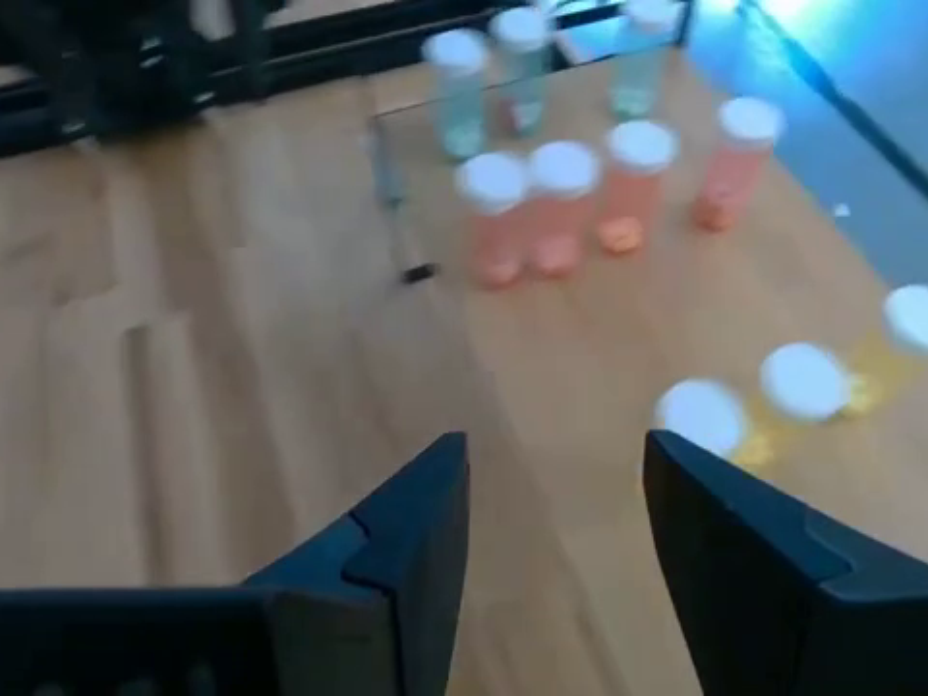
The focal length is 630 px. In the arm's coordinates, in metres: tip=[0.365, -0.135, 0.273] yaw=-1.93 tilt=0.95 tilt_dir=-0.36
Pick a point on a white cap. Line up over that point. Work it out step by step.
White cap: pixel (807, 385)
Where the gripper would land: (521, 667)
Error right in the image ≈ 0.086 m
Error up in the image ≈ 0.056 m
Image right, in the arm's axes = (cos(yaw), sin(yaw)) = (cos(-1.93), sin(-1.93)) = (-0.352, -0.936)
Image up, in the arm's axes = (-sin(yaw), cos(yaw)) = (0.936, -0.352)
Move = error right * image right + error up * image up = 0.086 * (-0.352, -0.936) + 0.056 * (0.936, -0.352) = (0.022, -0.100) m
Target = tip + move = (0.365, -0.135) + (0.022, -0.100) = (0.387, -0.235) m
Distance to move = sqrt(0.022^2 + (-0.100)^2) = 0.102 m
Lined up before moving (within 0.02 m)? 0.102 >= 0.02, so no
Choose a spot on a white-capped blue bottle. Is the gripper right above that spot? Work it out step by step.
White-capped blue bottle: pixel (646, 31)
Where the gripper would land: (521, 667)
Error right in the image ≈ 0.059 m
Error up in the image ≈ 0.259 m
Image right, in the arm's axes = (cos(yaw), sin(yaw)) = (cos(-1.93), sin(-1.93)) = (-0.352, -0.936)
Image up, in the arm's axes = (-sin(yaw), cos(yaw)) = (0.936, -0.352)
Move = error right * image right + error up * image up = 0.059 * (-0.352, -0.936) + 0.259 * (0.936, -0.352) = (0.222, -0.146) m
Target = tip + move = (0.365, -0.135) + (0.222, -0.146) = (0.587, -0.281) m
Distance to move = sqrt(0.222^2 + (-0.146)^2) = 0.266 m
Lined up (within 0.02 m)? 0.266 >= 0.02, so no
